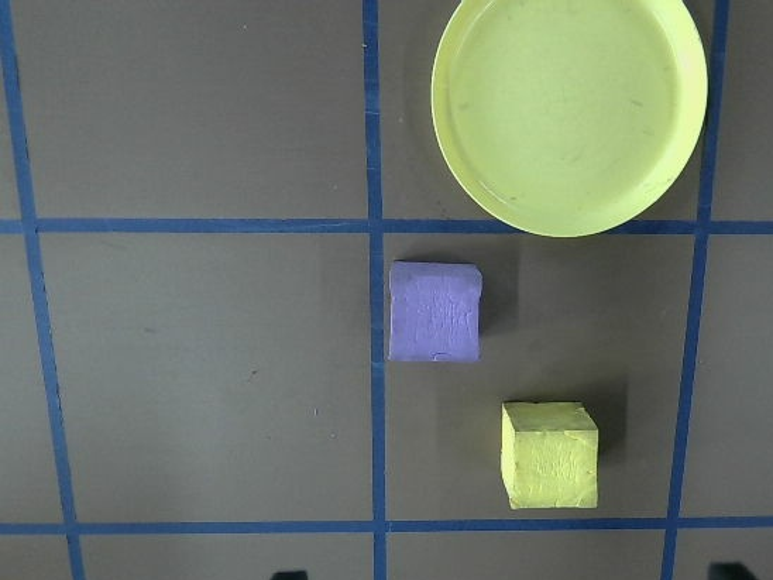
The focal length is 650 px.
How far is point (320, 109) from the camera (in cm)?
44.9
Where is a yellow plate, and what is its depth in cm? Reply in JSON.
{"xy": [569, 102], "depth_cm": 45.1}
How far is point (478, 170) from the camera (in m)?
0.46
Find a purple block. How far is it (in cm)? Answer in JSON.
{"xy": [433, 295], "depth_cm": 42.3}
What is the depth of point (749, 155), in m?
0.47
